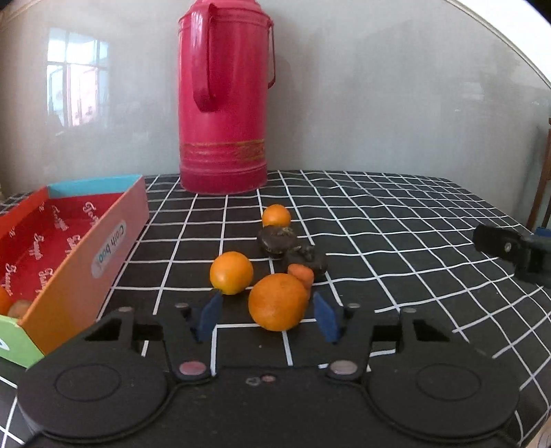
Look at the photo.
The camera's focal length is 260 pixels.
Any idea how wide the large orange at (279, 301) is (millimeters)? 38 mm.
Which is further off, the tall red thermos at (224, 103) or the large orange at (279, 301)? The tall red thermos.
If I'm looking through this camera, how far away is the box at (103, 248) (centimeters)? 17.9 cm.
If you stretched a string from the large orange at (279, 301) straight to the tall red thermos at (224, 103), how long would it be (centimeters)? 28.7 cm.
